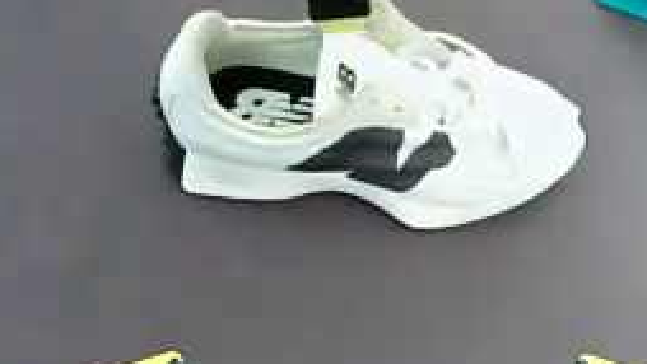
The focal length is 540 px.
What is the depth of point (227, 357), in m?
0.31
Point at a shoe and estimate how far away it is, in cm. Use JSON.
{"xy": [391, 115], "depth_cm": 29.4}
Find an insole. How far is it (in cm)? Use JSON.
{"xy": [268, 98], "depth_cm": 33.8}
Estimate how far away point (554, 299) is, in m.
0.37
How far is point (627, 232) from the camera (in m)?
0.41
